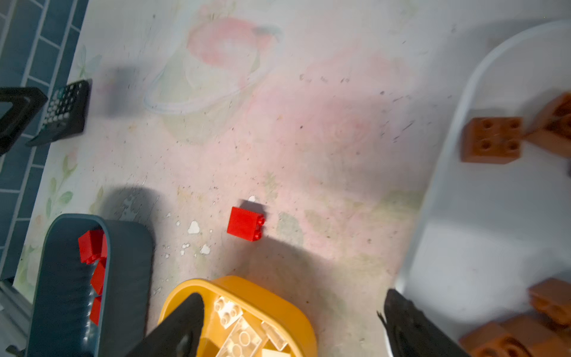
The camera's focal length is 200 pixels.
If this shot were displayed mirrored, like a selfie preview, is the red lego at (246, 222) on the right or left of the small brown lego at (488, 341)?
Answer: right
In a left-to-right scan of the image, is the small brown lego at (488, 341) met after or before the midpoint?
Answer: after
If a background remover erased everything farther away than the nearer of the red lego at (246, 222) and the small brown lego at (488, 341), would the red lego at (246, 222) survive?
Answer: no
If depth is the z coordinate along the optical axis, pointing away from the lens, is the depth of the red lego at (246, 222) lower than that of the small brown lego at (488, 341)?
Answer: no
